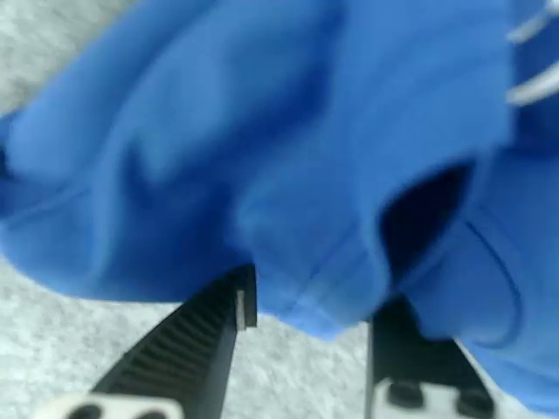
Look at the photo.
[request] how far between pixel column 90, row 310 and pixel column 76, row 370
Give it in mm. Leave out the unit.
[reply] 31
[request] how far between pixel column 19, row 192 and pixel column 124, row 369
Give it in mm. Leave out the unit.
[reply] 65
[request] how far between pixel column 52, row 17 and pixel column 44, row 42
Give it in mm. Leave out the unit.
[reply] 8
